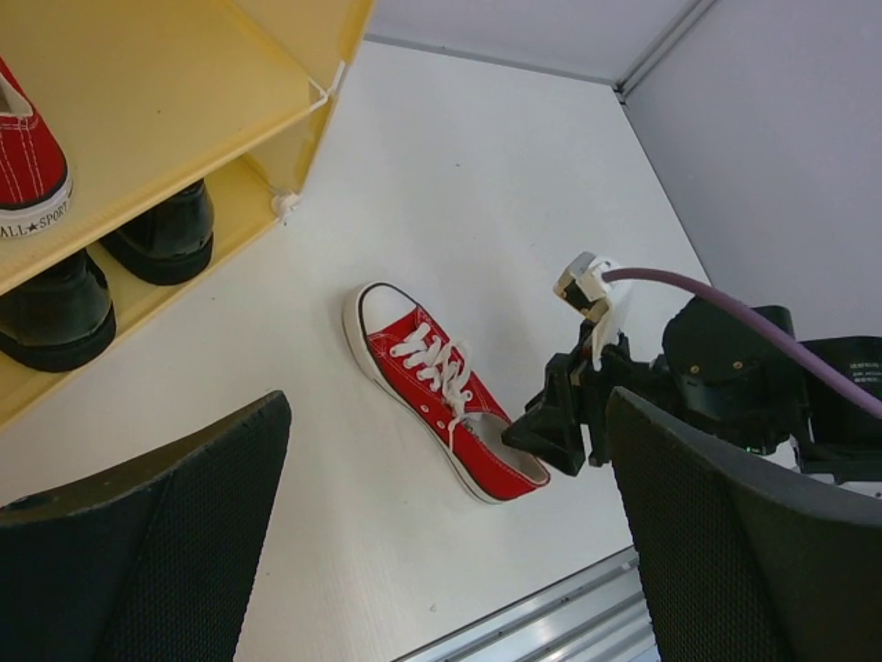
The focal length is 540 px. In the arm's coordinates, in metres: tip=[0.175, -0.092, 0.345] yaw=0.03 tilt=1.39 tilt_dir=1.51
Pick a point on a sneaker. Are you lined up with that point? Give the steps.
Sneaker: at (403, 348)
Where the gripper would land if lowered straight down: (257, 542)
Error right in the picture ≈ 0.099 m
Error up in the picture ≈ 0.172 m
Picture right, in the arm's axes = (cos(yaw), sin(yaw)) = (cos(0.03), sin(0.03)) = (1.000, 0.030)
Picture up, in the arm's axes = (-sin(yaw), cos(yaw)) = (-0.030, 1.000)
Move = error right × picture right + error up × picture up = 0.099 × (1.000, 0.030) + 0.172 × (-0.030, 1.000) = (0.094, 0.175) m
Target = tip + move = (0.175, -0.092) + (0.094, 0.175) = (0.269, 0.083) m
Length of the move = √(0.094² + 0.175²) = 0.199 m
Lined up (within 0.02 m)? 0.199 ≥ 0.02, so no
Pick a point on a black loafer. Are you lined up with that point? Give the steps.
Black loafer: at (163, 244)
Where the gripper would land if lowered straight down: (257, 542)
Error right in the picture ≈ -0.114 m
Error up in the picture ≈ 0.208 m
Picture right, in the arm's axes = (cos(yaw), sin(yaw)) = (cos(0.03), sin(0.03)) = (1.000, 0.030)
Picture up, in the arm's axes = (-sin(yaw), cos(yaw)) = (-0.030, 1.000)
Move = error right × picture right + error up × picture up = -0.114 × (1.000, 0.030) + 0.208 × (-0.030, 1.000) = (-0.120, 0.205) m
Target = tip + move = (0.175, -0.092) + (-0.120, 0.205) = (0.055, 0.113) m
Length of the move = √((-0.120)² + 0.205²) = 0.238 m
Lined up (within 0.02 m)? 0.238 ≥ 0.02, so no
